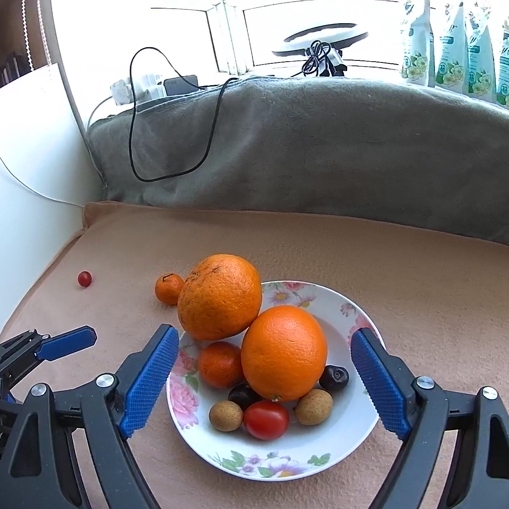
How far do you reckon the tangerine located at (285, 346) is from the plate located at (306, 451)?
8.0 centimeters
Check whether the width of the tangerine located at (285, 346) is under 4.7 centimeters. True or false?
False
